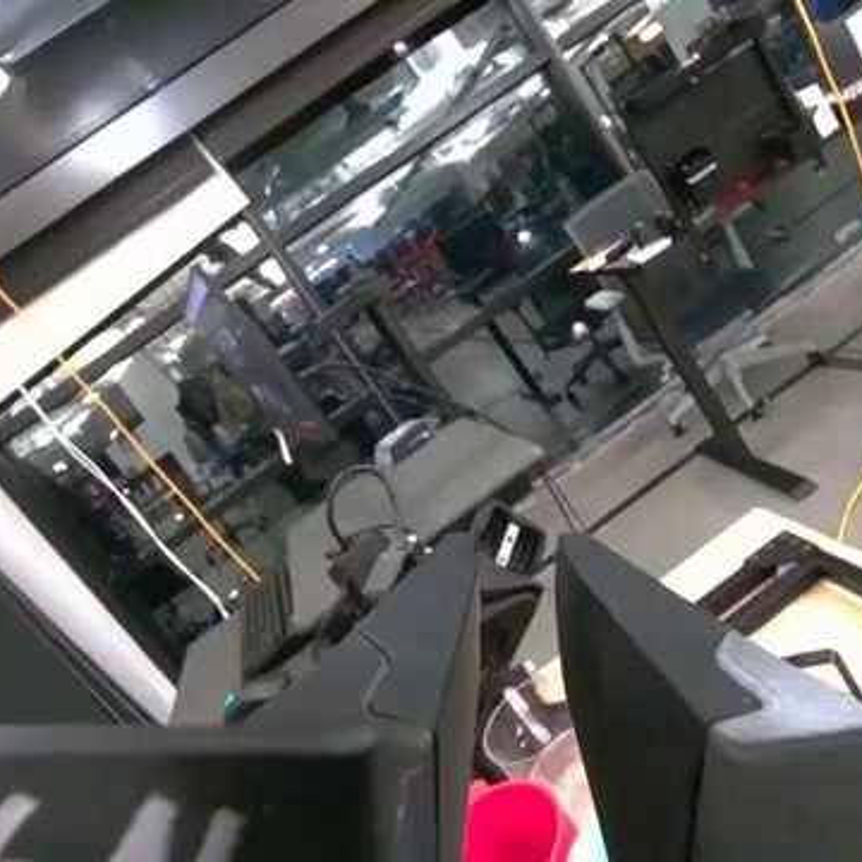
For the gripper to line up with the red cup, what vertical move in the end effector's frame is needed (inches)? down: 11.1
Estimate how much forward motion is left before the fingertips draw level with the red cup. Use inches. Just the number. 8.3
